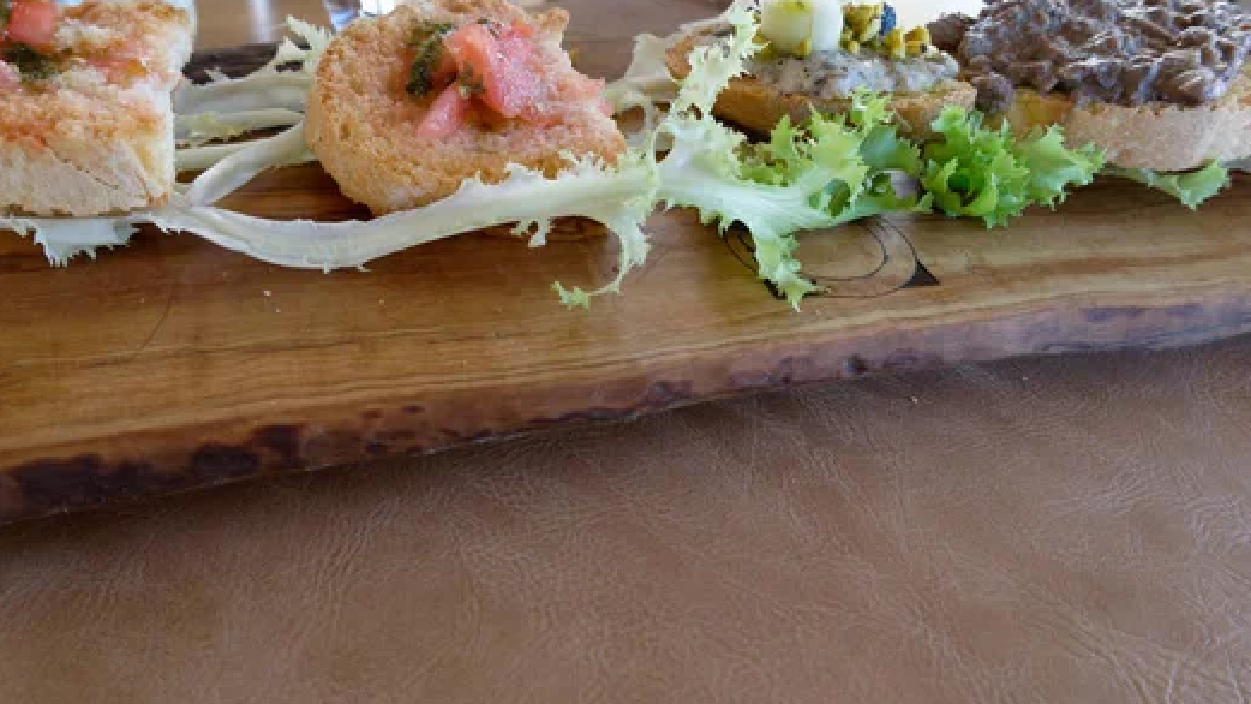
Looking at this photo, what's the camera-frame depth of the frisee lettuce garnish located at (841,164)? 28.4 centimetres
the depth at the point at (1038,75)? 32.6 centimetres
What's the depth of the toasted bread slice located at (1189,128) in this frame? 32.4 centimetres
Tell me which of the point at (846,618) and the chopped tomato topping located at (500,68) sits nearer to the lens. the point at (846,618)
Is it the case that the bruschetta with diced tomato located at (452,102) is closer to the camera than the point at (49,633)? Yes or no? no
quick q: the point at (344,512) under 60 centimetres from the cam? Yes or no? yes
